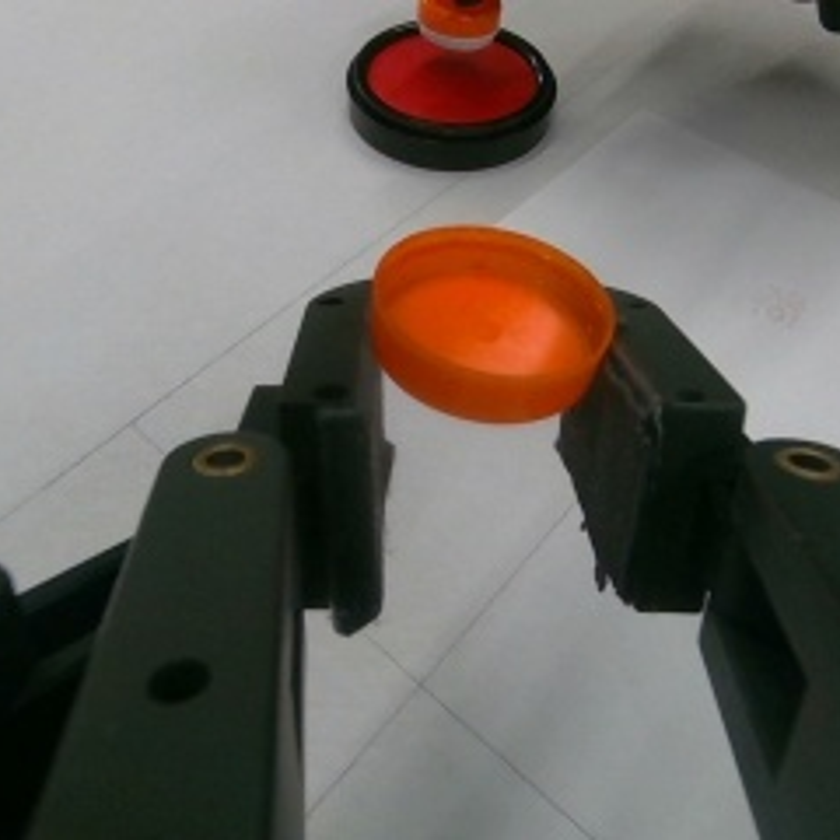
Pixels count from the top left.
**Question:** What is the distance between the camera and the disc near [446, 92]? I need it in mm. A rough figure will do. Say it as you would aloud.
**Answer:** two hundred forty-five millimetres

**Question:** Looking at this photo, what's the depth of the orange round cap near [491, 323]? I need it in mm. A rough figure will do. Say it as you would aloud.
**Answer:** one hundred five millimetres

